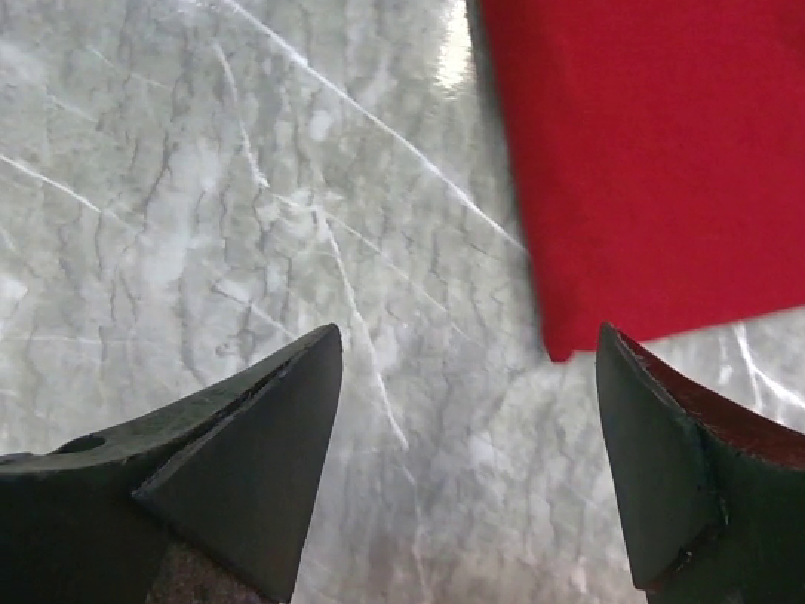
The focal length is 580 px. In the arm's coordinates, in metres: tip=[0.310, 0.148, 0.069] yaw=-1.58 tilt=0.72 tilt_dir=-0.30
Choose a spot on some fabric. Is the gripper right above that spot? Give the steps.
Fabric: pixel (722, 85)
Spot straight below the gripper: (430, 288)
Gap right in the image ≈ 0.108 m
Gap up in the image ≈ 0.071 m
Image right, in the arm's axes = (cos(yaw), sin(yaw)) = (cos(-1.58), sin(-1.58)) = (-0.009, -1.000)
Image up, in the arm's axes = (-sin(yaw), cos(yaw)) = (1.000, -0.009)
Move = gap right × image right + gap up × image up = 0.108 × (-0.009, -1.000) + 0.071 × (1.000, -0.009) = (0.070, -0.109) m
Target = tip + move = (0.310, 0.148) + (0.070, -0.109) = (0.380, 0.039) m
Distance to move = √(0.070² + (-0.109)²) = 0.130 m
Lined up (within 0.02 m)? 0.130 ≥ 0.02, so no
